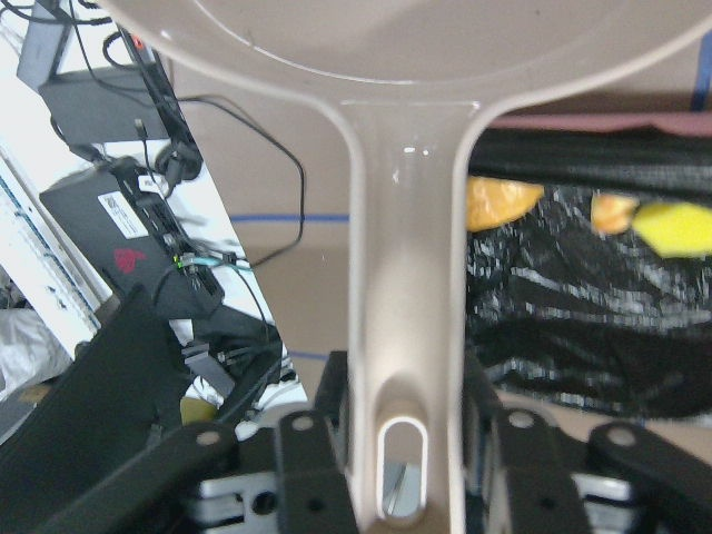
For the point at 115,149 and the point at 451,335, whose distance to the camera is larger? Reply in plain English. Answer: the point at 115,149
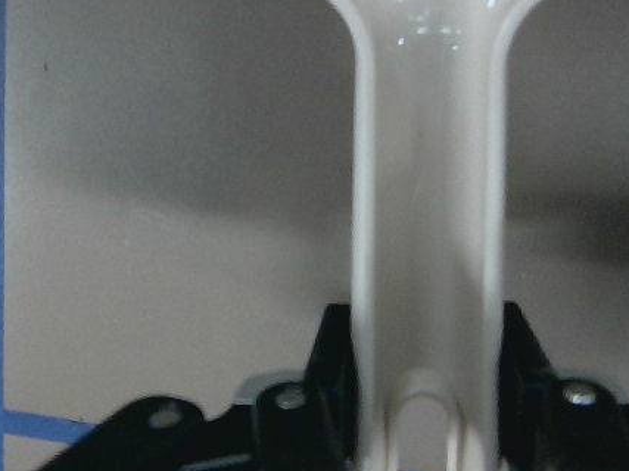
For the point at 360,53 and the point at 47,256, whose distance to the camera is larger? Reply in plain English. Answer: the point at 47,256
